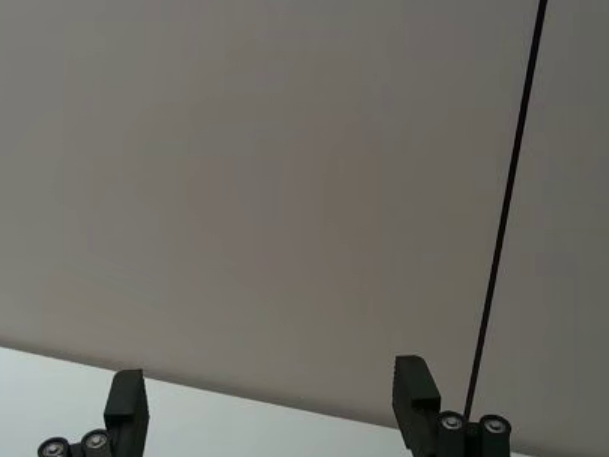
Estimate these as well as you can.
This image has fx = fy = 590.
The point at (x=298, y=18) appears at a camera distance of 14.2 inches.
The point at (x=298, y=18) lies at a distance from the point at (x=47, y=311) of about 12.9 inches.
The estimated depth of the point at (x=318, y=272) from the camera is 16.9 inches.
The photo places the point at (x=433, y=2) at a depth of 13.5 inches.
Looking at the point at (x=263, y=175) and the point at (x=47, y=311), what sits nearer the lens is the point at (x=263, y=175).
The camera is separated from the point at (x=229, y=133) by 15.8 inches.
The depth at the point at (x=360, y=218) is 15.9 inches.
